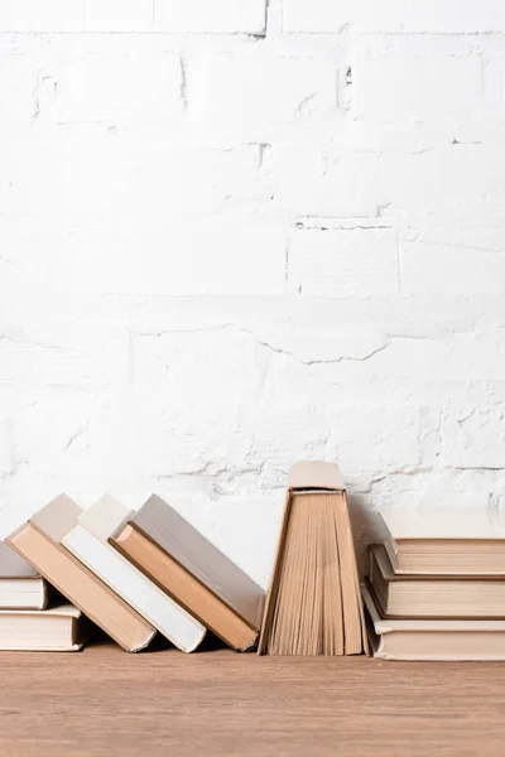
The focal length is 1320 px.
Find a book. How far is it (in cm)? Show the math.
Location: (314, 570)
Endpoints: (312, 654), (317, 462)
Apparent size = sqrt((317 - 312)^2 + (654 - 462)^2) = 192 px
Physical size: about 20.5 cm
Depth = focal length * physical size / apparent size = 1320 * 20.5 / 192 = 140.9 cm
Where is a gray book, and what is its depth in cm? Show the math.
Location: (192, 572)
Endpoints: (131, 516), (258, 632)
Apparent size = sqrt((258 - 131)^2 + (632 - 516)^2) = 172 px
Physical size: about 18.4 cm
Depth = focal length * physical size / apparent size = 1320 * 18.4 / 172 = 141.2 cm
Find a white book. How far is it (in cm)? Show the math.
Location: (129, 574)
Endpoints: (80, 516), (193, 649)
Apparent size = sqrt((193 - 80)^2 + (649 - 516)^2) = 175 px
Physical size: about 18.6 cm
Depth = focal length * physical size / apparent size = 1320 * 18.6 / 175 = 140.3 cm
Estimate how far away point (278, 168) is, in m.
1.652
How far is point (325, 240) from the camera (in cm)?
164.8
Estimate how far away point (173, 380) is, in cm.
165.3
